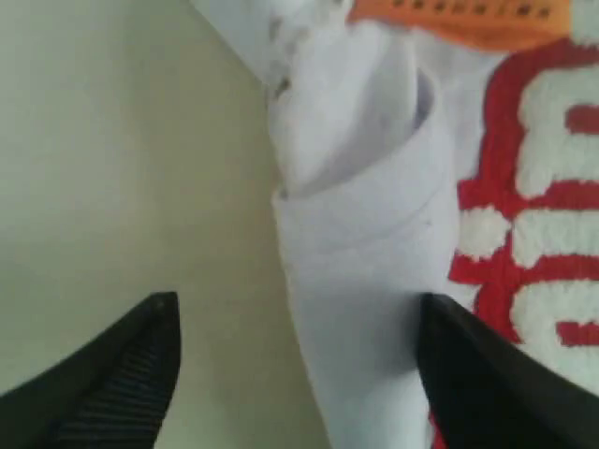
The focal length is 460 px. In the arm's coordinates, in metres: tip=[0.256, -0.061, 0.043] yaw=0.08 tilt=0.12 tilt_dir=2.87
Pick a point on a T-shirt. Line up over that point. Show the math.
T-shirt: pixel (366, 243)
Spot straight below the gripper: (305, 321)
Gap right in the image ≈ 0.015 m
Gap up in the image ≈ 0.022 m
Image right, in the arm's axes = (cos(yaw), sin(yaw)) = (cos(0.08), sin(0.08)) = (0.997, 0.080)
Image up, in the arm's axes = (-sin(yaw), cos(yaw)) = (-0.080, 0.997)
Move = gap right * image right + gap up * image up = 0.015 * (0.997, 0.080) + 0.022 * (-0.080, 0.997) = (0.013, 0.023) m
Goal = tip + move = (0.256, -0.061) + (0.013, 0.023) = (0.269, -0.038) m
Distance to move = sqrt(0.013^2 + 0.023^2) = 0.026 m
Lined up before the move (within 0.02 m)? 0.026 >= 0.02, so no
